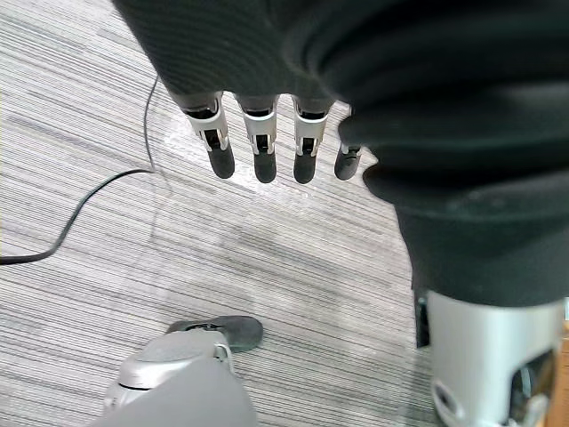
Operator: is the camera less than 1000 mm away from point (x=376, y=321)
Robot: Yes
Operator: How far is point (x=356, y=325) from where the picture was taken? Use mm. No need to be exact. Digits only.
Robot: 630
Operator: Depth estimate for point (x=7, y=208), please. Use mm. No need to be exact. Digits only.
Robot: 501
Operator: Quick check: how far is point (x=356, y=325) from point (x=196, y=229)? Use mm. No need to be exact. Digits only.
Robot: 425
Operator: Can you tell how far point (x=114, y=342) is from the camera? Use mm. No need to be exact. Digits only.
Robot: 500
